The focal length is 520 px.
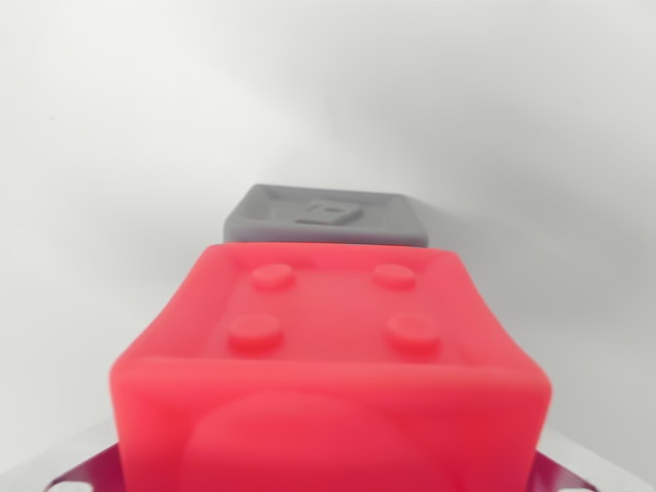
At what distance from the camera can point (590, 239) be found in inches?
7.60

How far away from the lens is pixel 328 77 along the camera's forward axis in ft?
0.584

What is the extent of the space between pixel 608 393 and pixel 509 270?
0.225 ft

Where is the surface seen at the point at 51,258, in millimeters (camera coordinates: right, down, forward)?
(-107, 4, 197)

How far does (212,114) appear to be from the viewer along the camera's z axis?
0.182m

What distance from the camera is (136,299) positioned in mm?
202

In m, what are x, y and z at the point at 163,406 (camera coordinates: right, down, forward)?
(-0.022, 0.020, 0.067)

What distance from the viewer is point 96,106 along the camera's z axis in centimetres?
18.2

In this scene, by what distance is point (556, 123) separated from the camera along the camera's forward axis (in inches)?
7.14

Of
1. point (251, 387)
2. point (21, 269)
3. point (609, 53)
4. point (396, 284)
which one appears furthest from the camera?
point (21, 269)

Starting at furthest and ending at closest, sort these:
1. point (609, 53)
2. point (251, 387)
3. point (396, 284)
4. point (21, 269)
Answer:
point (21, 269), point (609, 53), point (396, 284), point (251, 387)

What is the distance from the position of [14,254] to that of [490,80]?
185 millimetres

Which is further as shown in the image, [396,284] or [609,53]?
[609,53]

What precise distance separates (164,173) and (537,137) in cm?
13.3

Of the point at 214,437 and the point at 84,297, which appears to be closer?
the point at 214,437

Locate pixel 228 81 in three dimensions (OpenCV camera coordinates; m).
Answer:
(-0.037, -0.057, 0.179)

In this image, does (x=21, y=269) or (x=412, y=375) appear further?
(x=21, y=269)

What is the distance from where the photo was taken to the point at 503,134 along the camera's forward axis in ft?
0.599

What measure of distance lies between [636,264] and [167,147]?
0.178m

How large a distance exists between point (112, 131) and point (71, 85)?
0.020m

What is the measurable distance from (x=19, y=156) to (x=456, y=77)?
0.156 metres

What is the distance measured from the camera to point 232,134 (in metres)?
0.184

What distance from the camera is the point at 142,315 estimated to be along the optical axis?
0.667 feet
